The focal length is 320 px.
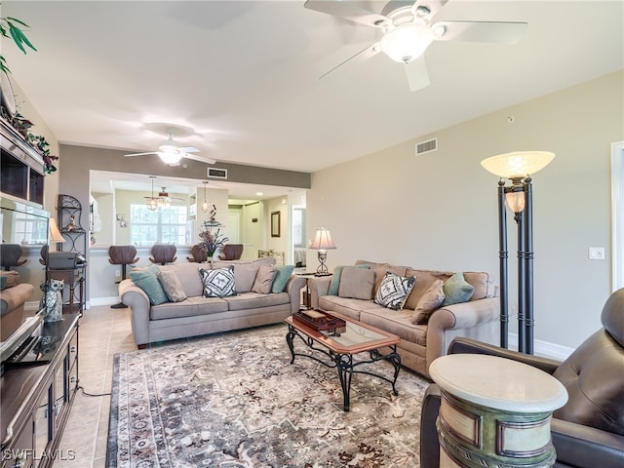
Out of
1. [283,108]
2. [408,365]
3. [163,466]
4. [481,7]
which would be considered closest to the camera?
[163,466]

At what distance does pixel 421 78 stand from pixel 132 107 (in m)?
3.07

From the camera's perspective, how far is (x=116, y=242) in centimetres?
973

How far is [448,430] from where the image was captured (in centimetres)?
103

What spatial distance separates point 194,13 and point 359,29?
1.10 meters

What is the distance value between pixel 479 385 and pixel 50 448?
79.6 inches

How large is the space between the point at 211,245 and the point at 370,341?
343 cm

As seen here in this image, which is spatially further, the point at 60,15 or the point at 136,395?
the point at 136,395

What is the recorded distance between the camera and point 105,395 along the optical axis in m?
2.45

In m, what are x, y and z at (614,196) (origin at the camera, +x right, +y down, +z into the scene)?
(2.75, -0.34, 2.87)

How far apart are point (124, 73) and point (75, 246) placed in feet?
11.5

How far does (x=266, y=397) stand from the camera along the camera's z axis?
7.93 ft

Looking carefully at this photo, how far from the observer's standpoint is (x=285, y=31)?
2.22 meters

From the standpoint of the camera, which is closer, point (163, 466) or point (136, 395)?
point (163, 466)

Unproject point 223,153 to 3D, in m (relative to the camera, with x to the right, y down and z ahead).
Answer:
(-1.57, -1.43, 5.62)

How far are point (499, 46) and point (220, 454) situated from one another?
3378 millimetres

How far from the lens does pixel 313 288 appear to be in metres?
4.21

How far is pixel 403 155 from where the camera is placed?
497cm

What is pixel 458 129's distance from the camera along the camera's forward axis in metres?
4.14

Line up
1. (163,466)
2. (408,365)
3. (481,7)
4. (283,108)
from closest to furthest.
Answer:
(163,466) → (481,7) → (408,365) → (283,108)

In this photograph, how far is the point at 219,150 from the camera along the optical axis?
5410 mm

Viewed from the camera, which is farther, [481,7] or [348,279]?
[348,279]

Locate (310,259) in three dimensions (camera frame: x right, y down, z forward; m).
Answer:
(-0.03, 0.58, 7.13)
